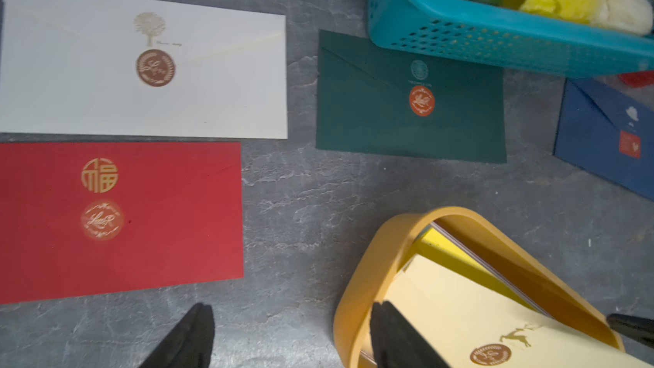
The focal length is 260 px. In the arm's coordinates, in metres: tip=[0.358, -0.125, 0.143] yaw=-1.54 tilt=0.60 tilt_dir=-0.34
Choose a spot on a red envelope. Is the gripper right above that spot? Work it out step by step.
Red envelope: at (49, 220)
Going straight down, the gripper lands at: (254, 240)
Offset right in the picture ≈ -0.153 m
Offset up in the picture ≈ 0.021 m
Picture right, in the arm's axes = (cos(yaw), sin(yaw)) = (cos(-1.54), sin(-1.54)) = (0.031, -1.000)
Picture up, in the arm's axes = (-sin(yaw), cos(yaw)) = (1.000, 0.031)
Move = offset right × picture right + offset up × picture up = -0.153 × (0.031, -1.000) + 0.021 × (1.000, 0.031) = (0.016, 0.154) m
Target = tip + move = (0.358, -0.125) + (0.016, 0.154) = (0.374, 0.029) m
Length of the move = √(0.016² + 0.154²) = 0.155 m
Lined up (within 0.02 m)? 0.155 ≥ 0.02, so no
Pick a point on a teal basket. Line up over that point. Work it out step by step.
Teal basket: at (496, 43)
Going straight down, the gripper lands at: (254, 240)
Offset right in the picture ≈ 0.200 m
Offset up in the picture ≈ 0.158 m
Picture right, in the arm's axes = (cos(yaw), sin(yaw)) = (cos(-1.54), sin(-1.54)) = (0.031, -1.000)
Picture up, in the arm's axes = (-sin(yaw), cos(yaw)) = (1.000, 0.031)
Move = offset right × picture right + offset up × picture up = 0.200 × (0.031, -1.000) + 0.158 × (1.000, 0.031) = (0.164, -0.195) m
Target = tip + move = (0.358, -0.125) + (0.164, -0.195) = (0.522, -0.320) m
Length of the move = √(0.164² + (-0.195)²) = 0.255 m
Lined up before the move (within 0.02 m)? 0.255 ≥ 0.02, so no
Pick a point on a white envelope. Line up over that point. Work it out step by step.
White envelope: at (78, 40)
Going straight down, the gripper lands at: (254, 240)
Offset right in the picture ≈ -0.141 m
Offset up in the picture ≈ 0.154 m
Picture right, in the arm's axes = (cos(yaw), sin(yaw)) = (cos(-1.54), sin(-1.54)) = (0.031, -1.000)
Picture up, in the arm's axes = (-sin(yaw), cos(yaw)) = (1.000, 0.031)
Move = offset right × picture right + offset up × picture up = -0.141 × (0.031, -1.000) + 0.154 × (1.000, 0.031) = (0.150, 0.146) m
Target = tip + move = (0.358, -0.125) + (0.150, 0.146) = (0.508, 0.021) m
Length of the move = √(0.150² + 0.146²) = 0.209 m
Lined up before the move (within 0.02 m)? 0.209 ≥ 0.02, so no
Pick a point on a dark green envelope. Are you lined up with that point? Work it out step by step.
Dark green envelope: at (369, 77)
Going straight down, the gripper lands at: (254, 240)
Offset right in the picture ≈ 0.114 m
Offset up in the picture ≈ 0.146 m
Picture right, in the arm's axes = (cos(yaw), sin(yaw)) = (cos(-1.54), sin(-1.54)) = (0.031, -1.000)
Picture up, in the arm's axes = (-sin(yaw), cos(yaw)) = (1.000, 0.031)
Move = offset right × picture right + offset up × picture up = 0.114 × (0.031, -1.000) + 0.146 × (1.000, 0.031) = (0.150, -0.109) m
Target = tip + move = (0.358, -0.125) + (0.150, -0.109) = (0.508, -0.234) m
Length of the move = √(0.150² + (-0.109)²) = 0.185 m
Lined up (within 0.02 m)? 0.185 ≥ 0.02, so no
